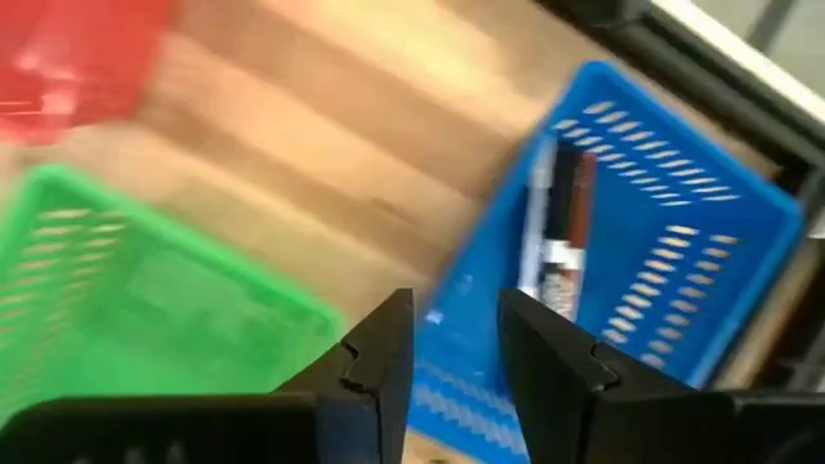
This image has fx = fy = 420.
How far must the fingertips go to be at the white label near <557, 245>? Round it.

Around 10 cm to the white label near <557, 245>.

